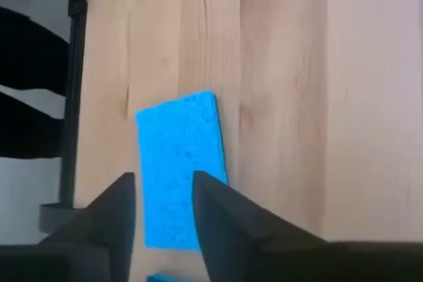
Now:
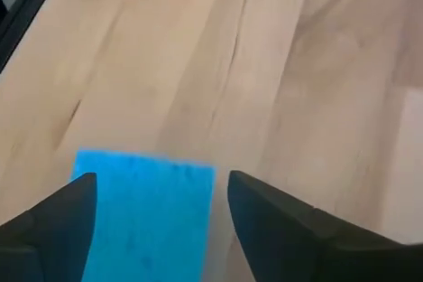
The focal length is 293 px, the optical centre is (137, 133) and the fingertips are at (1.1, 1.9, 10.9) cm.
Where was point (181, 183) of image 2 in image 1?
[193, 108]
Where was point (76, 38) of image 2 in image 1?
[111, 49]
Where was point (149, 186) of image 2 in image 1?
[176, 117]
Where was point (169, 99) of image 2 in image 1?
[176, 60]
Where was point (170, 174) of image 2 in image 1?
[185, 106]
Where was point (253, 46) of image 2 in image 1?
out of view
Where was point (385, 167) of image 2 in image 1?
[323, 40]
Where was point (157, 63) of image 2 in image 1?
[162, 41]
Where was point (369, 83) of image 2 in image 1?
out of view
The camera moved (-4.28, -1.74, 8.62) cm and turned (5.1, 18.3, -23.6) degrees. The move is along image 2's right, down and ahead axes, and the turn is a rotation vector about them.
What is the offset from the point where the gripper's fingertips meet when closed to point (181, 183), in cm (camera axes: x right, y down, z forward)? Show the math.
In image 1: (193, 108)
Lens distortion: small
Without the rotation = (193, 108) rotated by (-5.1, -18.3, 23.6) degrees = (101, 139)
Parallax in x = 101 - 181 = -80 px
Pixels from centre = 101 - 137 = -36 px
Depth = (focal length × move right - pixels from centre × move ahead) / parallax = (293 × (-4.28) - (-36) × 8.62) / (-80) = (-1254.04 - (-310.32)) / (-80) = -943.72 / (-80) = 11.8 cm
Right of the camera = (x - centre x) × depth / focal length = (181 - 137) × 11.8 / 293 = 1.8 cm
Down from the camera = (y - centre y) × depth / focal length = (183 - 133) × 11.8 / 293 = 2.0 cm
Offset = (right, down, depth) - fingertips = (1.8, 2.0, 11.8) - (1.1, 1.9, 10.9) = (0.7, 0.1, 0.9) cm
Between the fingers? maybe
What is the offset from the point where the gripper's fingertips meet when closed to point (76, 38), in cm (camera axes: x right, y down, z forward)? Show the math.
In image 1: (111, 49)
Lens distortion: small
Without the rotation = (111, 49) rotated by (-5.1, -18.3, 23.6) degrees = (49, 49)
Parallax in x = 49 - 76 = -27 px
Pixels from centre = 49 - 137 = -88 px
Depth = (focal length × move right - pixels from centre × move ahead) / parallax = (293 × (-4.28) - (-88) × 8.62) / (-27) = (-1254.04 - (-758.56)) / (-27) = -495.48 / (-27) = 18.4 cm
Right of the camera = (x - centre x) × depth / focal length = (76 - 137) × 18.4 / 293 = -3.8 cm
Down from the camera = (y - centre y) × depth / focal length = (38 - 133) × 18.4 / 293 = -6.0 cm
Offset = (right, down, depth) - fingertips = (-3.8, -6.0, 18.4) - (1.1, 1.9, 10.9) = (-4.9, -7.9, 7.5) cm
Between the fingers? no
